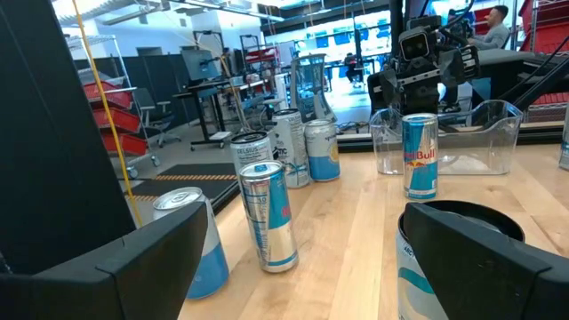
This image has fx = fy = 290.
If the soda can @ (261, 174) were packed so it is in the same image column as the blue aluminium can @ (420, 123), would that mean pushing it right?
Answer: yes
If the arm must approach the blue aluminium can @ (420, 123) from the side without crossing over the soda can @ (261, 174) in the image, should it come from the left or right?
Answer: right
